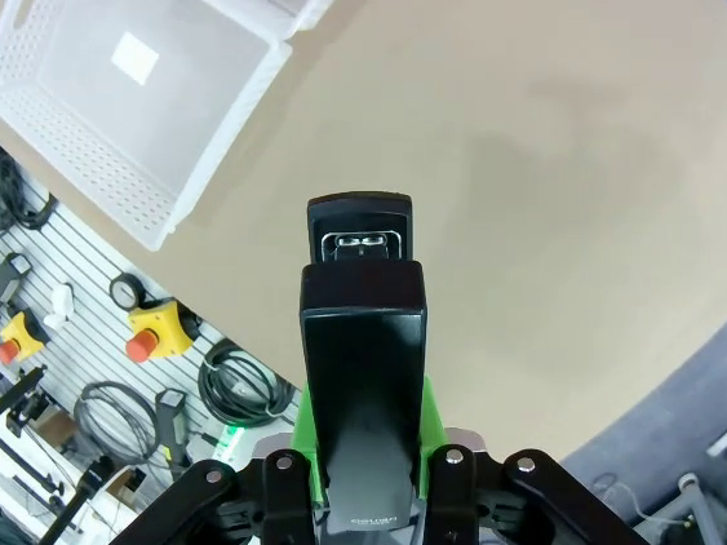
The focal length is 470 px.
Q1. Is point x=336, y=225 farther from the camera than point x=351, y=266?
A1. Yes.

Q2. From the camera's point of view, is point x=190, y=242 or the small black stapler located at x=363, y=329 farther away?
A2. Point x=190, y=242 sits farther back.

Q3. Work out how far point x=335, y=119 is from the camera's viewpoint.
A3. It's 38.9cm away.

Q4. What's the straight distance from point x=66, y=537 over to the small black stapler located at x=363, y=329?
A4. Roughly 128.1cm in a straight line.

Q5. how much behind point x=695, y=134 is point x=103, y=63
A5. About 6.5cm further away.

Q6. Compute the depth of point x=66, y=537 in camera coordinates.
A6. Around 88.6cm.

